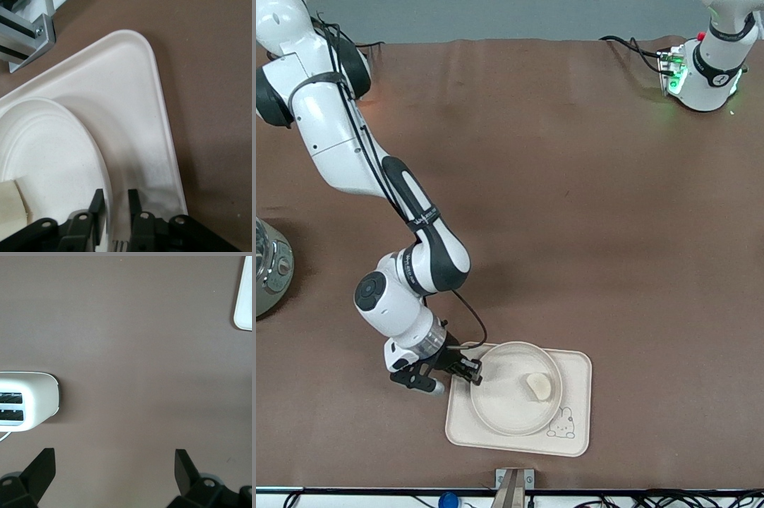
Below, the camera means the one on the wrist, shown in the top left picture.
Tell me the along-axis distance from the gripper's tips to the plate at <50, 151>. Answer in millimetres. Format: JSON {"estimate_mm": 56}
Am I, at my fingertips, closer than 220 millimeters to the bun at <0, 206>? Format: JSON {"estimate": true}
How far across, left or right, is the plate at <50, 151> from the jaws? Answer in millimetres. Format: JSON Use signs: + is left. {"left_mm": 74}
